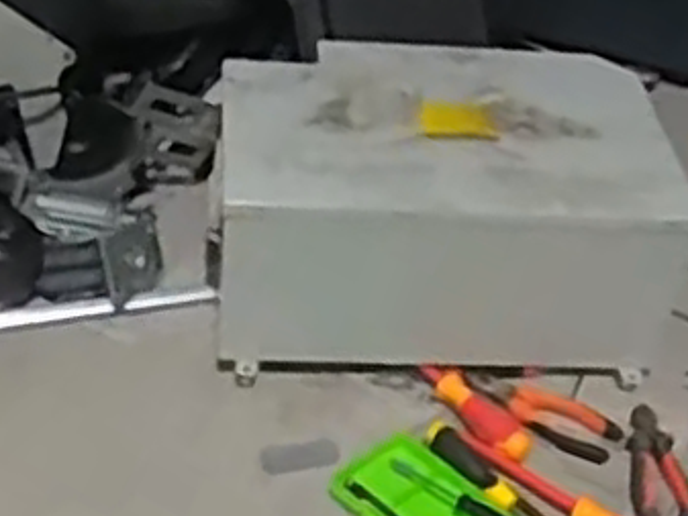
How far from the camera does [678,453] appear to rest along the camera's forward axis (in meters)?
1.202

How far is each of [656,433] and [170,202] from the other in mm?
582

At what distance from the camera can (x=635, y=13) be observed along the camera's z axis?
5.700 feet

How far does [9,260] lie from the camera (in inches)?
49.54

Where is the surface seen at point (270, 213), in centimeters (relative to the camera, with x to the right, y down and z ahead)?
(-6.3, -3.9, 113.6)

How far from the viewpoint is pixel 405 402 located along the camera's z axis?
1.234 metres

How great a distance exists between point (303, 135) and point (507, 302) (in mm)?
243

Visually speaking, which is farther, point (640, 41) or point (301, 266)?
point (640, 41)

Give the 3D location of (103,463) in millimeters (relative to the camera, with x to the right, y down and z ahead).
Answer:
(-210, 180, 1142)

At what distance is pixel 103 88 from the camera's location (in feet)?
4.887

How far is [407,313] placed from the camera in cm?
121.0

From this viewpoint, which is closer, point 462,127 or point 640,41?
point 462,127

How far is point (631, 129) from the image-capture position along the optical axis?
50.09 inches

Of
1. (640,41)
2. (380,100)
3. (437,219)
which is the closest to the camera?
(437,219)

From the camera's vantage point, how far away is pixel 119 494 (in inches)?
44.17

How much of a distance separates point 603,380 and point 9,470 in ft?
1.841

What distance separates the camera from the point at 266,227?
3.760ft

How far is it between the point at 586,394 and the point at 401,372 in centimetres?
18.2

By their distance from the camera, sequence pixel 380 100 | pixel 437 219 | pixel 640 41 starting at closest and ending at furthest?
pixel 437 219
pixel 380 100
pixel 640 41

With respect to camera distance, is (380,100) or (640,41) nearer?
(380,100)

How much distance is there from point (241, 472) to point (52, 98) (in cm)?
45.7

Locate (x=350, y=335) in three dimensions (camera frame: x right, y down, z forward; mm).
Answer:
(6, 72, 1223)

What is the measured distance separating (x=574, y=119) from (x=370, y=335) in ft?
0.950
